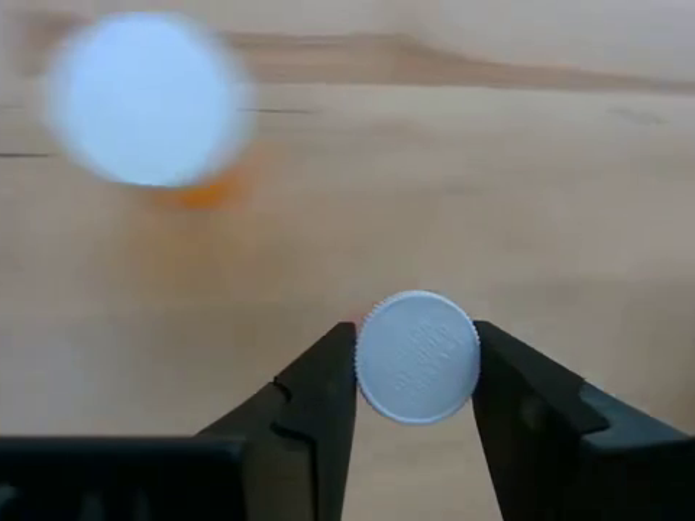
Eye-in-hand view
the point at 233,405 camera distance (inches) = 7.6
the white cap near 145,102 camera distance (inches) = 5.1
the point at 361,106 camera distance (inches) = 8.2
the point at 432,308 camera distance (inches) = 3.9
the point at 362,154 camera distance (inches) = 8.2
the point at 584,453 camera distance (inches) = 2.1
